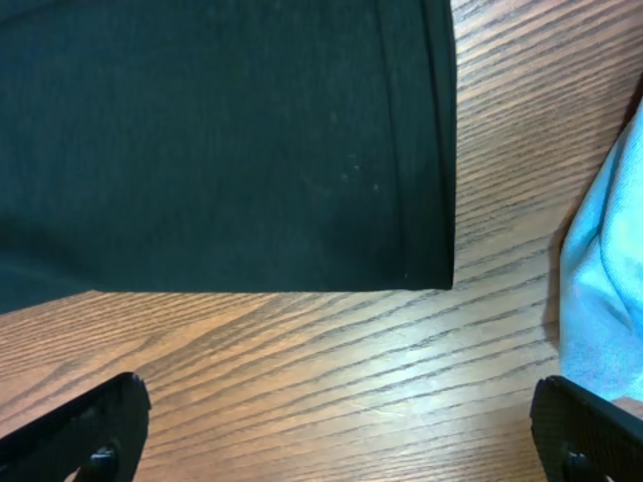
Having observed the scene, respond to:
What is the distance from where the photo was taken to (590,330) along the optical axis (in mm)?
168

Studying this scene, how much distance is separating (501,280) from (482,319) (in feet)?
0.070

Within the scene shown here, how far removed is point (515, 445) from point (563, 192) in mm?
132

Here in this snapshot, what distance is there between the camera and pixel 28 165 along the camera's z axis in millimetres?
240

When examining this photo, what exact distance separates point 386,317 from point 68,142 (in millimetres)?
186

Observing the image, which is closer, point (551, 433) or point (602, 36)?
point (551, 433)

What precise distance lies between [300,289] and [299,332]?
2.6 cm

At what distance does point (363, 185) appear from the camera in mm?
193

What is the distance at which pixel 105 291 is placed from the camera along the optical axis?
25.3cm

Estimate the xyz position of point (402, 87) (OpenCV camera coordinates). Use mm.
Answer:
(33, -63, 177)

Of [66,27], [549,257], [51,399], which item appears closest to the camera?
[549,257]

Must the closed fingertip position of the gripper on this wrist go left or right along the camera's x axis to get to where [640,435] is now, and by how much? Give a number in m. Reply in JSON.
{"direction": "right", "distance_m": 0.045}

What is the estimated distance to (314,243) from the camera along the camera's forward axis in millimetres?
208

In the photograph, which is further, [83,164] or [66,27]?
[83,164]

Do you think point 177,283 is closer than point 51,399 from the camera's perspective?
Yes

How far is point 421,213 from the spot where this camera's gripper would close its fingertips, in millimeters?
114

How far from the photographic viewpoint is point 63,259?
25.3 cm

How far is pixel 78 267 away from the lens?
0.252m

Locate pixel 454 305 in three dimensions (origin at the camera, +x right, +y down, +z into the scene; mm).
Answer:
(63, 31, 202)

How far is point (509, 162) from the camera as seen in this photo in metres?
0.176

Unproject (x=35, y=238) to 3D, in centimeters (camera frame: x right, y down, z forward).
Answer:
(-16.3, -0.1, 25.3)

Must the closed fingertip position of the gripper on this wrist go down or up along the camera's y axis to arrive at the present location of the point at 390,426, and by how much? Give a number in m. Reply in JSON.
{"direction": "down", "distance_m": 0.066}

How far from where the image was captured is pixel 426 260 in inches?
7.76

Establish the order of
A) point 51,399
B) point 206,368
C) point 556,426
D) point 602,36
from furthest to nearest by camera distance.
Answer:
point 51,399 → point 206,368 → point 602,36 → point 556,426

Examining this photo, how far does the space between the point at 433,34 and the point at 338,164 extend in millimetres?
65

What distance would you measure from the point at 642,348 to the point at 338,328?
131mm

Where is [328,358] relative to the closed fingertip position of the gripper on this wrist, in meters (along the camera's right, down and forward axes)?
(0.000, 0.027, 0.135)
